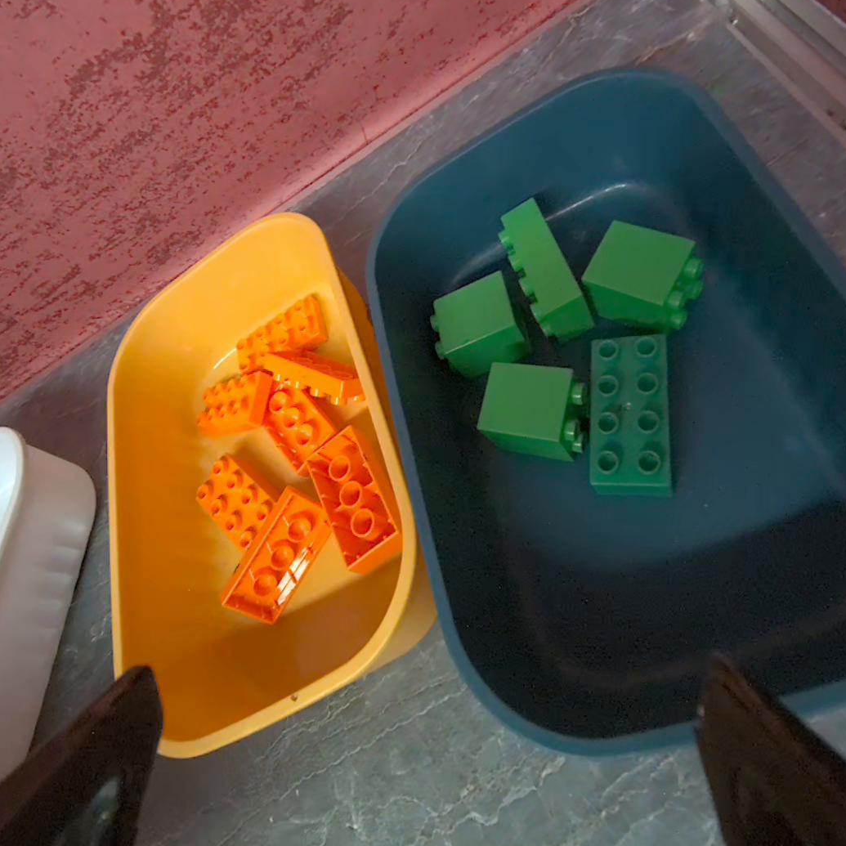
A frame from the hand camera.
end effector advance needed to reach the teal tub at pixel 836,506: 10.2cm
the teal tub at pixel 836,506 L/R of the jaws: right
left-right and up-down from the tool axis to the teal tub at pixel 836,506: right 15.8cm and down 4.3cm
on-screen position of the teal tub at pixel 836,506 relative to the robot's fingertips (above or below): above
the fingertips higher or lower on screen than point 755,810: higher
